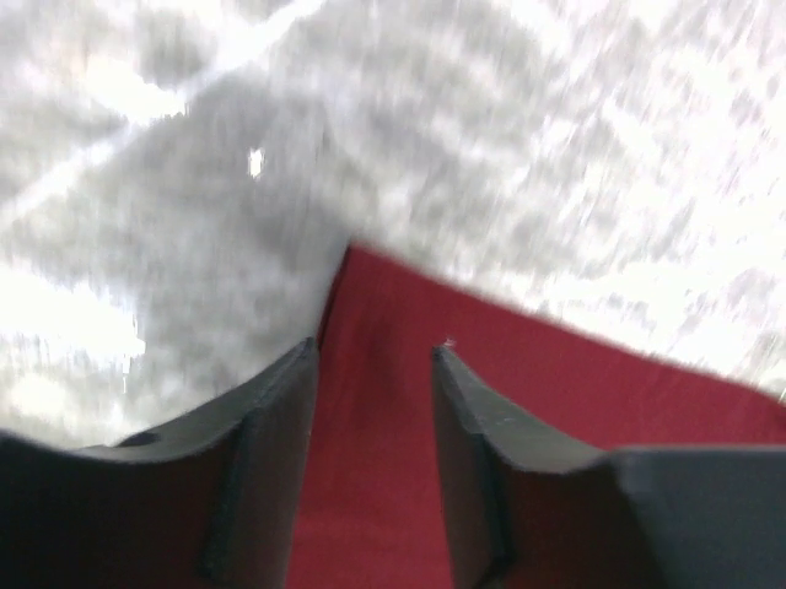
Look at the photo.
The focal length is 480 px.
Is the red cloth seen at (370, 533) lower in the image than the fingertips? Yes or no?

Yes.

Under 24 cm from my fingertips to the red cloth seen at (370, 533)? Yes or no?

Yes.

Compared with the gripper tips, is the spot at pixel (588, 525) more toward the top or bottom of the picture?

Bottom.

